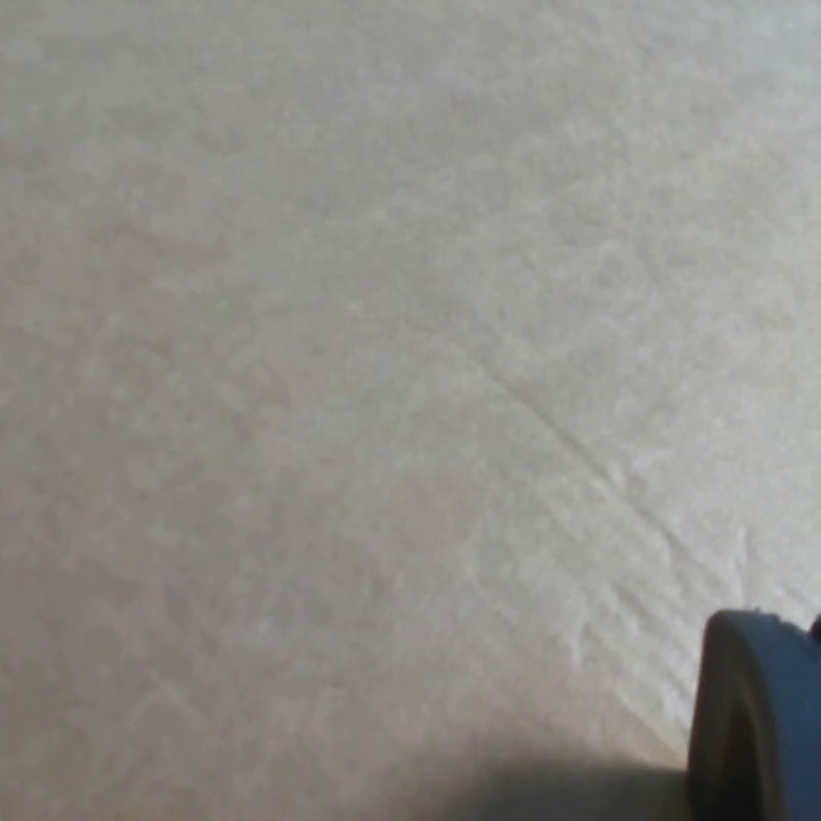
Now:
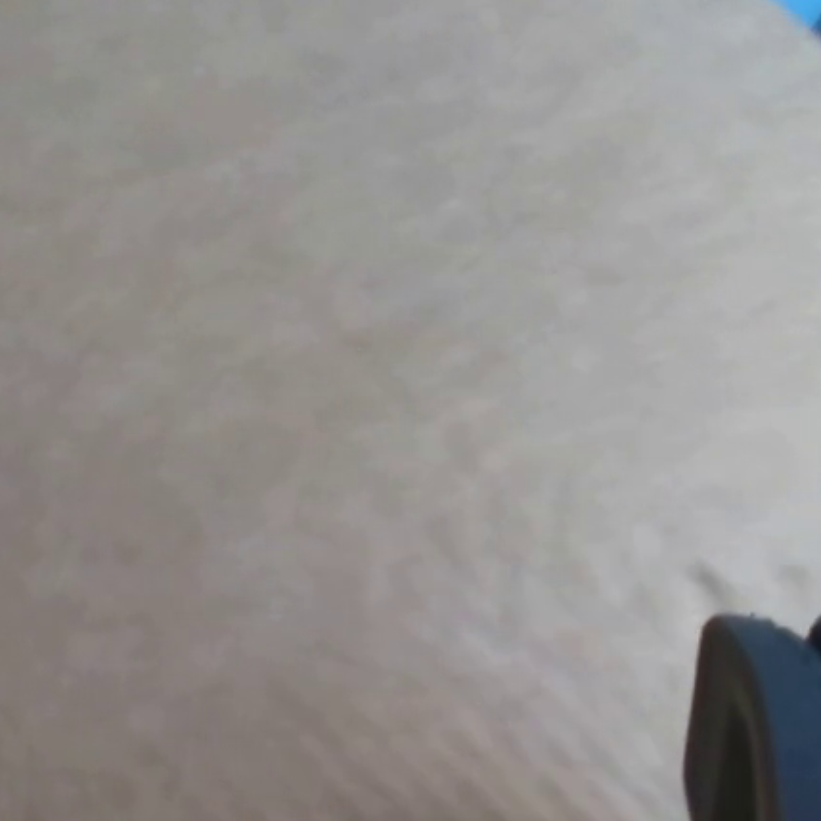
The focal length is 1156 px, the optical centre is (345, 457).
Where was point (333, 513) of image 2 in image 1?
[514, 568]
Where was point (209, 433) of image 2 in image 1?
[384, 484]
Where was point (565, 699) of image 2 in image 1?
hidden
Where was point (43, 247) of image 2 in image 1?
[211, 296]
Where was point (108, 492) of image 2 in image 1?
[289, 547]
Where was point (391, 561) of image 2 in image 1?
[576, 619]
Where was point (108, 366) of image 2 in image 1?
[281, 416]
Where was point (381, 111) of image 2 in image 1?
[529, 154]
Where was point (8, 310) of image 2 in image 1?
[182, 361]
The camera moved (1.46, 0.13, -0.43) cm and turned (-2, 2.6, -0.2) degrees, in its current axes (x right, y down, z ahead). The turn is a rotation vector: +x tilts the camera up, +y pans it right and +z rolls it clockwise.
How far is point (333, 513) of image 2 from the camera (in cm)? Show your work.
Same point in image 1: (514, 568)
Lens distortion: small
With the camera's turn undone = (514, 568) rotated by (2, -2.6, 0.2) degrees = (460, 527)
Shift in x = 460 - 333 = 127 px
Pixels from centre = 460 - 345 = 115 px
Depth = (focal length * move right - pixels from centre * move ahead) / shift = (1156 * 1.46 - 115 * (-0.43)) / 127 = (1687.76 - (-49.45)) / 127 = 1737.21 / 127 = 13.7 cm
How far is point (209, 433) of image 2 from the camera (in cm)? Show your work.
Same point in image 1: (384, 484)
Lens distortion: small
With the camera's turn undone = (384, 484) rotated by (2, -2.6, 0.2) degrees = (331, 444)
Shift in x = 331 - 209 = 122 px
Pixels from centre = 331 - 345 = -14 px
Depth = (focal length * move right - pixels from centre * move ahead) / shift = (1156 * 1.46 - (-14) * (-0.43)) / 122 = (1687.76 - 6.02) / 122 = 1681.74 / 122 = 13.8 cm
